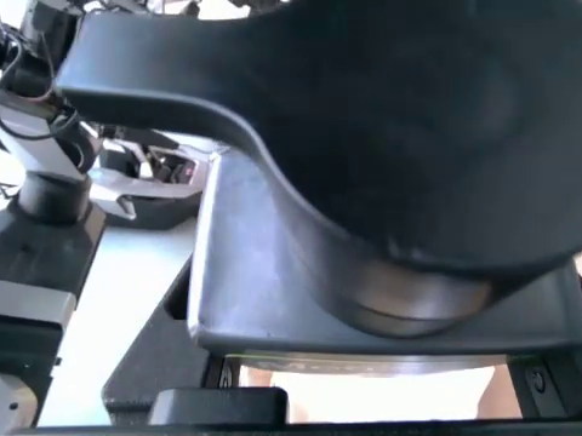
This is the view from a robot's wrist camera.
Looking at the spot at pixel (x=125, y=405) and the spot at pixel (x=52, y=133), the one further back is the spot at pixel (x=52, y=133).
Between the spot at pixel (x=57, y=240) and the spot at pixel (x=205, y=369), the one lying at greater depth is the spot at pixel (x=57, y=240).
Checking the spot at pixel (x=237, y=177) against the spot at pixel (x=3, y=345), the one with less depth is the spot at pixel (x=237, y=177).
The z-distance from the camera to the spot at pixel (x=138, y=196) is 156 cm.
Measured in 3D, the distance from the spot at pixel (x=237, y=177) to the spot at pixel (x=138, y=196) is 159 cm.
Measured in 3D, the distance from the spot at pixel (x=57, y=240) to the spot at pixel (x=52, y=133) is 16 cm.
